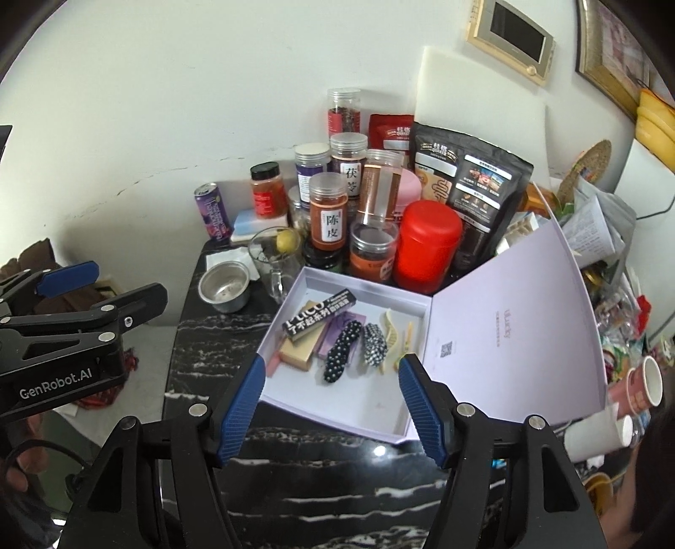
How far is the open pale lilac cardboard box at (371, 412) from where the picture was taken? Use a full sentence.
The depth at the open pale lilac cardboard box at (371, 412) is 335 mm.
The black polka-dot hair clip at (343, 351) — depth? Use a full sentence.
The depth of the black polka-dot hair clip at (343, 351) is 361 mm.
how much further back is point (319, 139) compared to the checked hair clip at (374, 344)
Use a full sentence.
The camera's distance to point (319, 139) is greater than its distance to the checked hair clip at (374, 344) by 105 mm.
